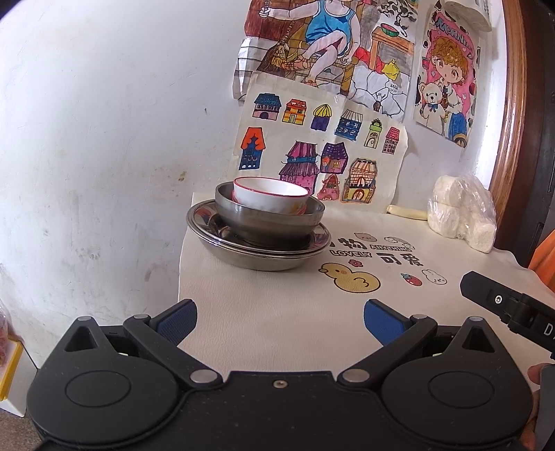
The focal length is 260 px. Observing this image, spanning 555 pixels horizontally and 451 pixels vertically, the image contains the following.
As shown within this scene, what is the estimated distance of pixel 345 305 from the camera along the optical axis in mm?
232

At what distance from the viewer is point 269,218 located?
25.4 cm

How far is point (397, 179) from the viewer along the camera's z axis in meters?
0.563

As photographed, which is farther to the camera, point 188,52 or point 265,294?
point 188,52

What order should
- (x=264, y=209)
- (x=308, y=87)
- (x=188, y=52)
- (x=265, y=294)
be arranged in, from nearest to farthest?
(x=265, y=294), (x=264, y=209), (x=188, y=52), (x=308, y=87)

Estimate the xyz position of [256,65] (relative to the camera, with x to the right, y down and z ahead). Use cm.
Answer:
(-4.2, -30.2, 37.7)

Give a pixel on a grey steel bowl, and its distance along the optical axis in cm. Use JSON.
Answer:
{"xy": [269, 218], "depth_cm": 25.4}

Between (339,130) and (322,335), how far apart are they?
0.410 meters

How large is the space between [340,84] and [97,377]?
0.536m

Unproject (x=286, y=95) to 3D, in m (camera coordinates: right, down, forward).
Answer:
(0.011, -0.260, 0.418)

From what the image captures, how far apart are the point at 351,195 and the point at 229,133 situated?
11.25 inches

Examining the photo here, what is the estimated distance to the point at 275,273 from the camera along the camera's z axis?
0.260 m

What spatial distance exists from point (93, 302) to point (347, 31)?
2.660ft

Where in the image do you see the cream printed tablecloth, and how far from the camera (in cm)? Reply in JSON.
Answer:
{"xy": [277, 312], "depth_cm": 20.5}

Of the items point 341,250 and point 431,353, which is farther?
point 341,250

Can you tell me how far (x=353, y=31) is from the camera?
0.381 metres

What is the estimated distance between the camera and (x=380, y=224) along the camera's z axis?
1.655 ft

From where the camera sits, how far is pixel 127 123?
362 millimetres

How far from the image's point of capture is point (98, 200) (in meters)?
0.401
